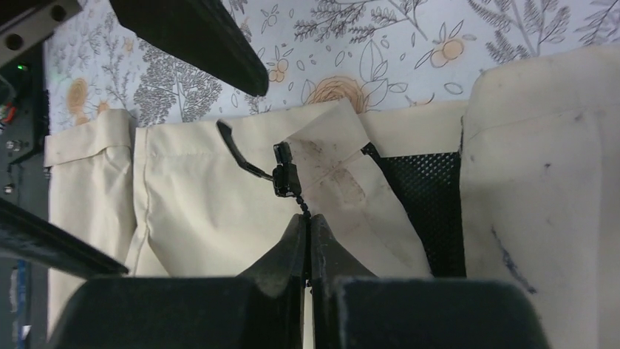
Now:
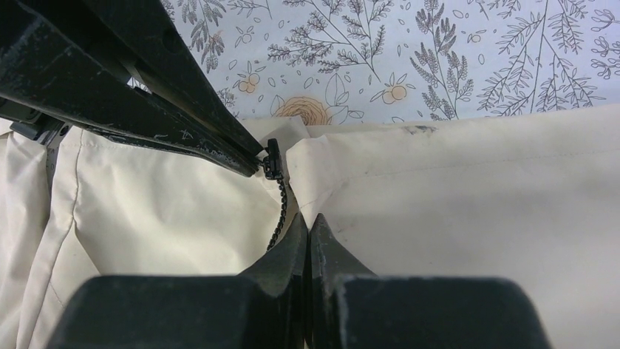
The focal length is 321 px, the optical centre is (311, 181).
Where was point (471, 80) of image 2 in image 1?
[565, 9]
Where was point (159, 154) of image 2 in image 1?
[209, 159]
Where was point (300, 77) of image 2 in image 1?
[330, 53]
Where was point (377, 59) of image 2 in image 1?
[422, 10]
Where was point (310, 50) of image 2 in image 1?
[339, 18]
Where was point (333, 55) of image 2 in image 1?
[366, 18]
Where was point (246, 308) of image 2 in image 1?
on the gripper
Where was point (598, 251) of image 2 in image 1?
out of view
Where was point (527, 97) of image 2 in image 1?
out of view
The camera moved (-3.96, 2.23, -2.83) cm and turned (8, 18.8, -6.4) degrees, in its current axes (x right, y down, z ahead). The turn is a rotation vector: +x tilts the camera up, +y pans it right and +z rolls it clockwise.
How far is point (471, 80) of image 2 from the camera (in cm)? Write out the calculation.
In image 1: (565, 9)
Lens distortion: small
Without the rotation = (565, 9) rotated by (-8, -18.8, 6.4) degrees = (428, 104)
Disparity in x = 428 - 471 = -43 px
Pixels from centre = 428 - 311 = 117 px
Depth = (focal length × move right - pixels from centre × move ahead) / disparity = (321 × (-3.96) - 117 × (-2.83)) / (-43) = (-1271.16 - (-331.11)) / (-43) = -940.05 / (-43) = 21.9 cm
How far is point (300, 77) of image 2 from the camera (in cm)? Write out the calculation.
In image 1: (330, 53)
Lens distortion: small
Without the rotation = (330, 53) rotated by (-8, -18.8, 6.4) degrees = (236, 97)
Disparity in x = 236 - 300 = -64 px
Pixels from centre = 236 - 311 = -75 px
Depth = (focal length × move right - pixels from centre × move ahead) / disparity = (321 × (-3.96) - (-75) × (-2.83)) / (-64) = (-1271.16 - 212.25) / (-64) = -1483.41 / (-64) = 23.2 cm
